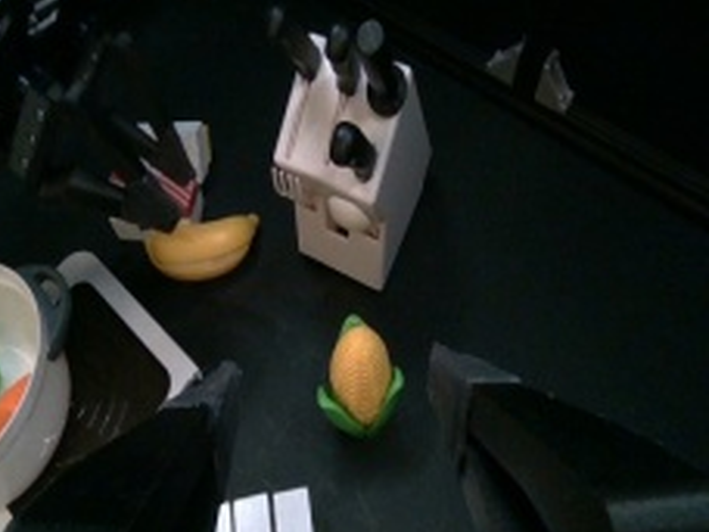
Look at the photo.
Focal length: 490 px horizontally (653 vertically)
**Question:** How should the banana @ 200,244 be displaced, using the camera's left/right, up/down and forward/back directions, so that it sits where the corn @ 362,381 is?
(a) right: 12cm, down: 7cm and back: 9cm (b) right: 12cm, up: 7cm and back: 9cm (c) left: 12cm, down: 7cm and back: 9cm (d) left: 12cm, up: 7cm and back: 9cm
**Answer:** (a)

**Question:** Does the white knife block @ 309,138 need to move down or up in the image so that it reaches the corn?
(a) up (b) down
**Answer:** (b)

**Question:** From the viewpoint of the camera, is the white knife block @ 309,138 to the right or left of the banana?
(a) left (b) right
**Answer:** (b)

